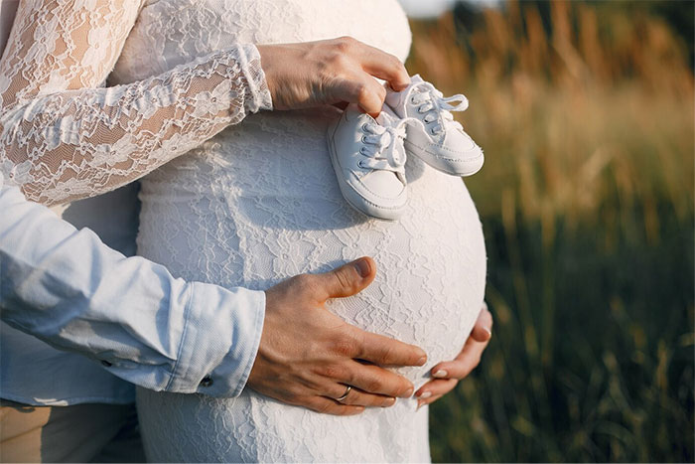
gripper opening for the white baby shoe at x=370, y=162 = 7 cm.
physical length of the white baby shoe at x=370, y=162 = 11 cm.
real length of the shirt cuff = 10 cm.
